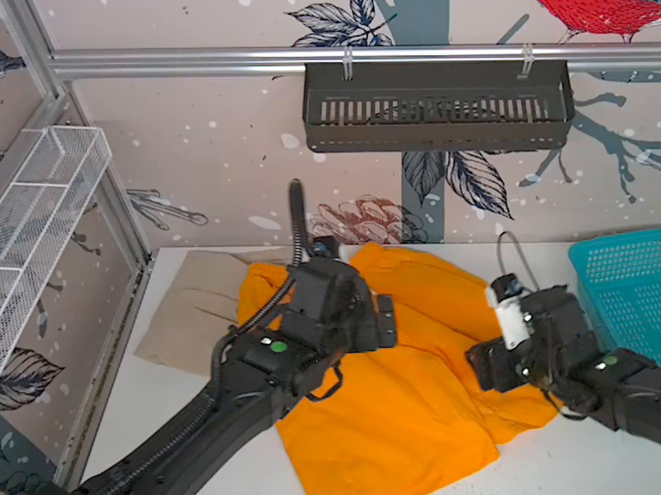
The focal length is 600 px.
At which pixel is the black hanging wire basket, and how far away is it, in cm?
(526, 103), 95.3 cm
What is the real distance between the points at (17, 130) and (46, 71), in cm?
11.0
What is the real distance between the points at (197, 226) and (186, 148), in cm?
18.8
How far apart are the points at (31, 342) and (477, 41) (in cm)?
84.5
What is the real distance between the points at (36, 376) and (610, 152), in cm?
103.9
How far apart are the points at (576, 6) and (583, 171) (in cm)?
31.4
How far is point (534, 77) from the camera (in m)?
0.928
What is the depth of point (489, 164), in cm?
113.5
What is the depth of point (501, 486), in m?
0.915
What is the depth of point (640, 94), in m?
1.017
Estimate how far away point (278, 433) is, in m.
0.954
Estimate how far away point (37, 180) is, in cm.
88.4
